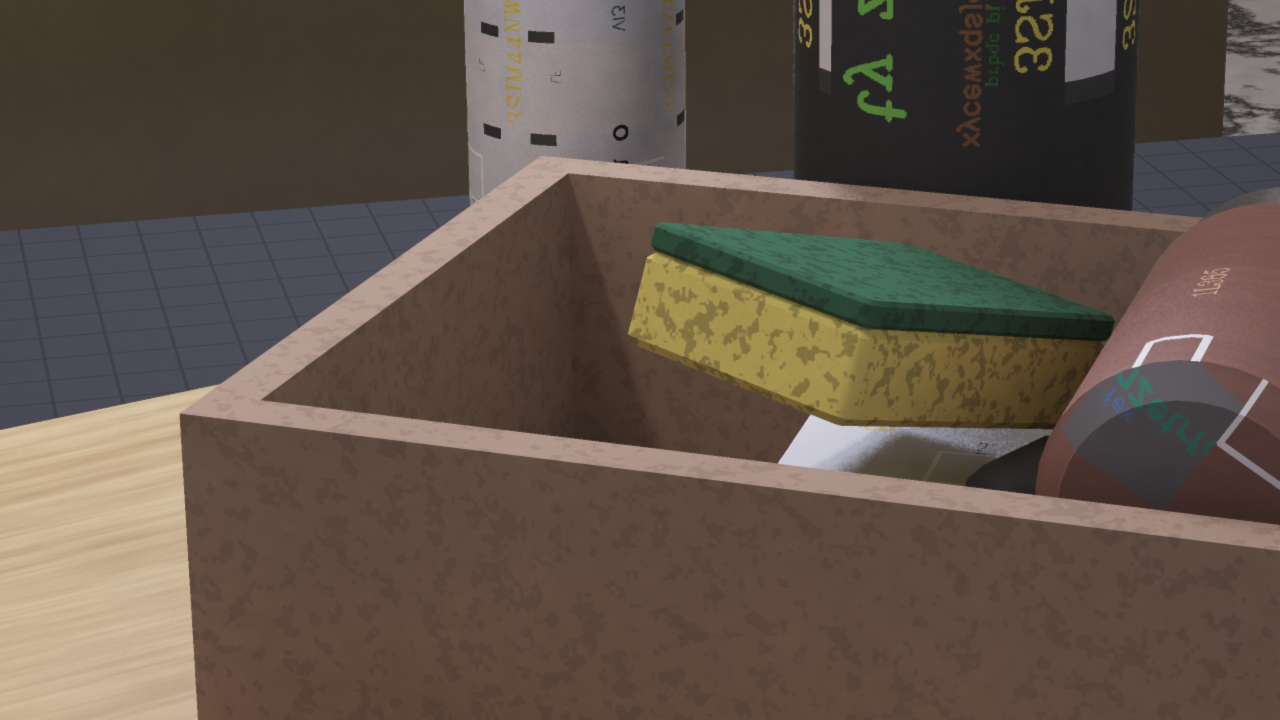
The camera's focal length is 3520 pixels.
At what distance from the camera does the sponge at pixel <864, 329> appear? -> 71.4 centimetres
At what distance from the camera does the point at <1145, 625> appear? -> 66.7 centimetres
At what distance from the camera does the point at <169, 457> appear? -> 91.4 centimetres
